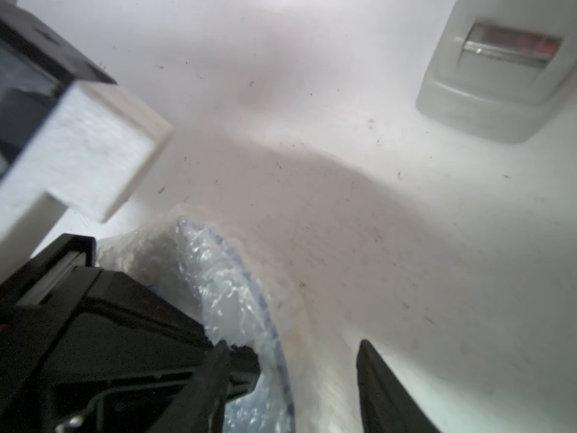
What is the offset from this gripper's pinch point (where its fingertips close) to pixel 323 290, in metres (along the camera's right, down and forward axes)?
(0.017, -0.011, 0.041)

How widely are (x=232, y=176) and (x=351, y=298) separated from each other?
105 millimetres

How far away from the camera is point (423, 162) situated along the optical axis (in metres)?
0.120

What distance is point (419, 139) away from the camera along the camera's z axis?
122mm

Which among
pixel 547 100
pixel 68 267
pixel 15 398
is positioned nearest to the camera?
pixel 15 398

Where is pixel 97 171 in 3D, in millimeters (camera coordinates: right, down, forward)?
(-48, -11, 62)

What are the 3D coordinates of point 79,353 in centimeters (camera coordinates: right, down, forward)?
(-6.5, 4.0, 7.7)

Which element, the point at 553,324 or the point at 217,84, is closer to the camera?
the point at 553,324

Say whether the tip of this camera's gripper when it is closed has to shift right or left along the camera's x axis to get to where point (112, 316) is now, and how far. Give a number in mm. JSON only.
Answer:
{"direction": "left", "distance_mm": 71}

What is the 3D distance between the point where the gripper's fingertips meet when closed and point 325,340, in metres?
0.045

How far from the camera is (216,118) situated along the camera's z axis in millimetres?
179

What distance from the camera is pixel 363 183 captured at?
13.1 centimetres

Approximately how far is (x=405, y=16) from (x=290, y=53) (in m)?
0.069

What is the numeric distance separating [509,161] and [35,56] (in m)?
0.163

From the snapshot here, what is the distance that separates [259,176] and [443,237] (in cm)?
10.8

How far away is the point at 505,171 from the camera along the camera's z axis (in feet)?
0.352

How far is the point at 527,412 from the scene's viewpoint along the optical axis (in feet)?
0.324

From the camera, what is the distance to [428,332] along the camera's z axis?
115 mm

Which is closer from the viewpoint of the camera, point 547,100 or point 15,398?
point 15,398

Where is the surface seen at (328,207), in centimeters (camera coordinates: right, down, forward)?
(2.3, -0.5, 13.8)

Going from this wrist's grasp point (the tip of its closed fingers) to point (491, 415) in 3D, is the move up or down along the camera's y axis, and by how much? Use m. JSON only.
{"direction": "down", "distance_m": 0.030}

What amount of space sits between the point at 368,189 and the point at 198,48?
173mm

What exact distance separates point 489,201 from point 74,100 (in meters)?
0.151

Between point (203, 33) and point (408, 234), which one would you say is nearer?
point (408, 234)

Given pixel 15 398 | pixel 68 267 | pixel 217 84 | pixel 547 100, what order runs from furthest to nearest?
pixel 217 84
pixel 68 267
pixel 547 100
pixel 15 398

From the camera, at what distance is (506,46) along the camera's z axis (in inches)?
3.12

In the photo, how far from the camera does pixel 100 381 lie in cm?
7.9
